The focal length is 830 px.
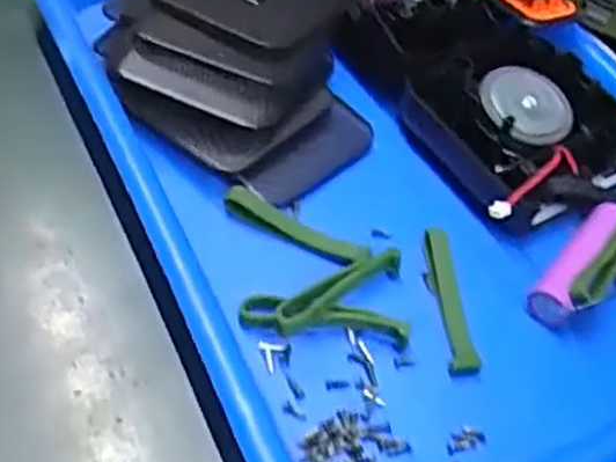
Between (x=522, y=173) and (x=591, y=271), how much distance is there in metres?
0.051

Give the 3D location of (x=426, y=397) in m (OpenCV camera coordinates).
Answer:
(0.043, 0.061, 0.303)

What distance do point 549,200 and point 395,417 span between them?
0.419 feet

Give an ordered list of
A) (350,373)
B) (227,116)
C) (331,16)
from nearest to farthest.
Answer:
(350,373)
(227,116)
(331,16)

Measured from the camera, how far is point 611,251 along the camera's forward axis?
333mm

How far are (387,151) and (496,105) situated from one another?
5.5 centimetres

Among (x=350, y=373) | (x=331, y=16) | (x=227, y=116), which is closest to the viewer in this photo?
(x=350, y=373)

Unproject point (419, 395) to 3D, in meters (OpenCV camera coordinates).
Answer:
(0.041, 0.060, 0.303)

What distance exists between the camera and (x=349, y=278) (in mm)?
317

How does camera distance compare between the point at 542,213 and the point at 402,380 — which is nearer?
the point at 402,380

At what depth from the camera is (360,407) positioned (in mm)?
297

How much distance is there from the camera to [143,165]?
1.099 ft

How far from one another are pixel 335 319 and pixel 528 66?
0.170 meters

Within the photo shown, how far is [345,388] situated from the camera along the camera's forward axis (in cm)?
30.2

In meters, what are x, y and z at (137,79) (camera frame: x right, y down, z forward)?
(-0.072, -0.064, 0.353)

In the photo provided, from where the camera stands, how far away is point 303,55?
1.195 feet

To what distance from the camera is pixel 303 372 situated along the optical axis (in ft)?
1.001

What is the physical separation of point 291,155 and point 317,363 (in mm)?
97

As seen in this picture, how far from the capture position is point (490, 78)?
37.9cm

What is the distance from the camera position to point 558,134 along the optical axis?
14.57 inches

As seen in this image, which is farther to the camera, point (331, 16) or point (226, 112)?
point (331, 16)

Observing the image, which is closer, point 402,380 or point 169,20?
point 402,380

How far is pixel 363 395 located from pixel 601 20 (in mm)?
285
